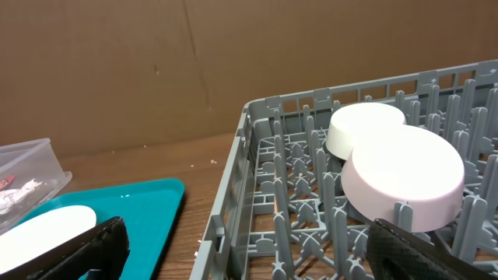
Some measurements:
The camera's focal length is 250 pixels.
Query: what sideways move puts the gripper in line with the teal tray @ (144,202)? A rough figure will do.
Result: left 182mm
Query: From the camera, how far is the teal tray @ (144,202)? A rough figure will do.
Result: approx. 443mm
